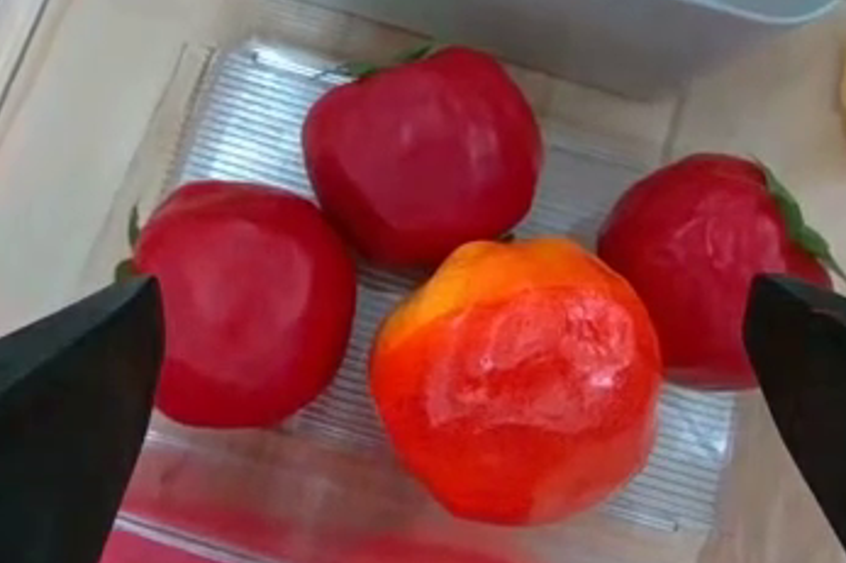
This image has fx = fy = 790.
would sliding the gripper to the right take it further from the orange oval fruit at [513, 357]?

no

The red round fruit at [242, 252] is the destination. Which way should the orange oval fruit at [513, 357] be pushed: left or right?

left

To steer the gripper toward the orange oval fruit at [513, 357], which vertical direction in the image is correct?

down

With the orange oval fruit at [513, 357] as the fixed target, is the red round fruit at [242, 252] moved down or up in the image?

down

